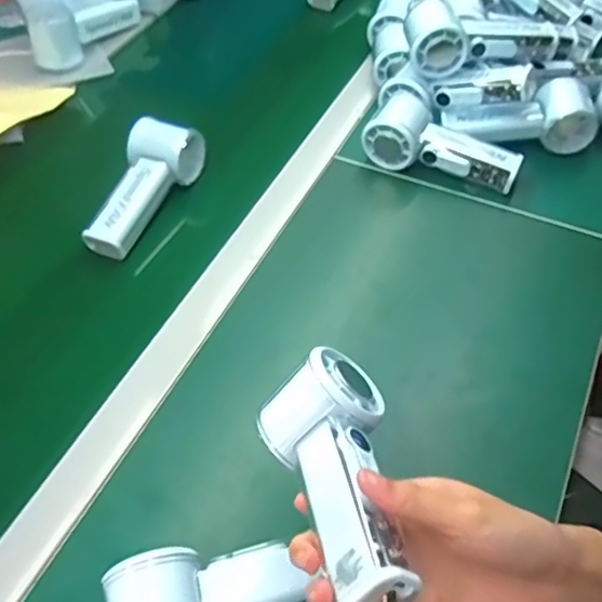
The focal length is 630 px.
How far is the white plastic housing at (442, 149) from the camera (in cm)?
62.0
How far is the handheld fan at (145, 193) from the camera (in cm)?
59.6
